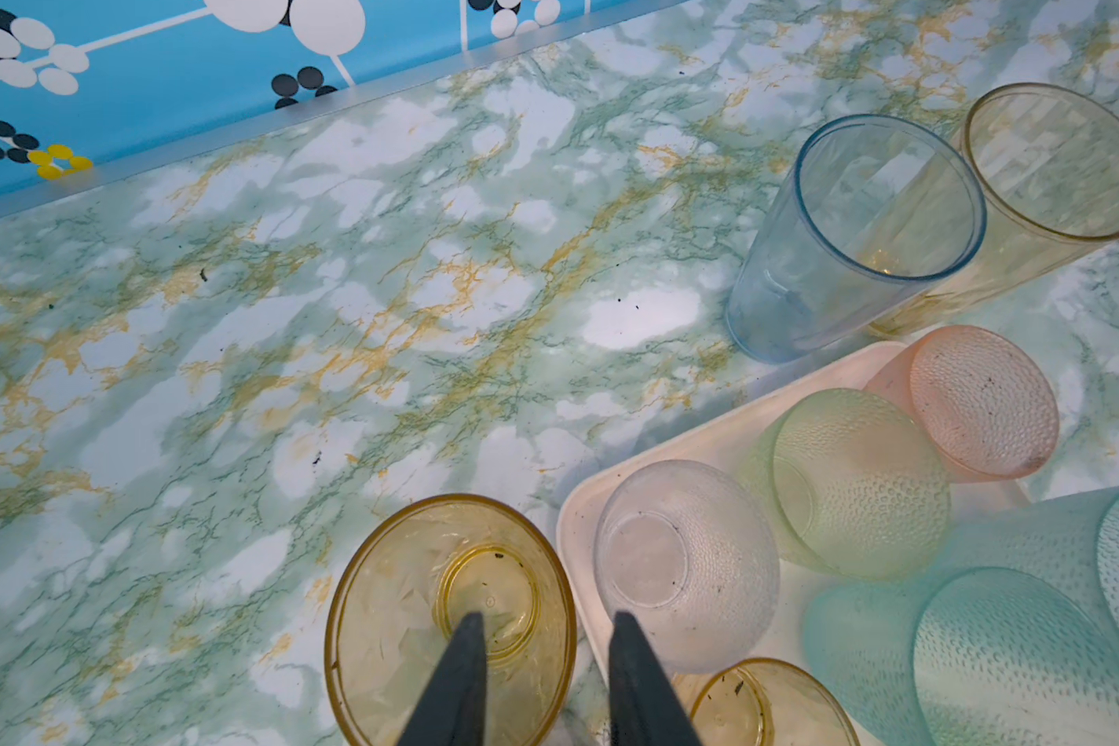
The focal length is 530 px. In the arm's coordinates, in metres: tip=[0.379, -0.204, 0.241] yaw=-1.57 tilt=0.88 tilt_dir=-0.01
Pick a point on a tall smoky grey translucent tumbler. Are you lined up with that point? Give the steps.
Tall smoky grey translucent tumbler: pixel (864, 166)
Where the gripper would land if it went straight down: (536, 602)
Error right in the image ≈ 0.165 m
Error up in the image ≈ 0.187 m
Image right, in the arm's axes = (cos(yaw), sin(yaw)) = (cos(-1.57), sin(-1.57)) = (0.001, -1.000)
Image up, in the arm's axes = (-sin(yaw), cos(yaw)) = (1.000, 0.001)
Move = error right × image right + error up × image up = 0.165 × (0.001, -1.000) + 0.187 × (1.000, 0.001) = (0.187, -0.165) m
Target = tip + move = (0.379, -0.204) + (0.187, -0.165) = (0.566, -0.369) m
Length of the move = √(0.187² + (-0.165)²) = 0.249 m
Lined up (within 0.02 m)? 0.249 ≥ 0.02, so no
